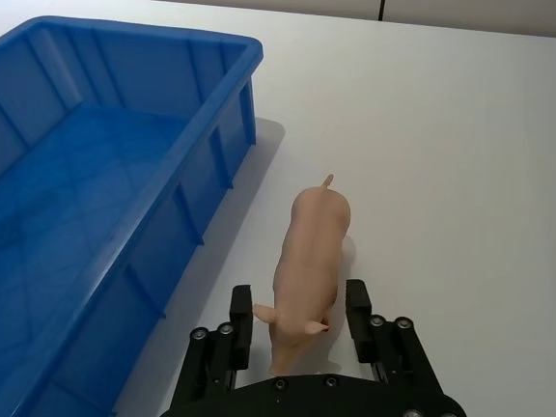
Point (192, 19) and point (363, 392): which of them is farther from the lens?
Point (192, 19).

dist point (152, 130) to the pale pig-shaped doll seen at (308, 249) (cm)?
18.6 cm.

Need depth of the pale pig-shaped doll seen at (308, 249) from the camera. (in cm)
16.7 cm.

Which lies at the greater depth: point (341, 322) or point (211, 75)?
Point (211, 75).

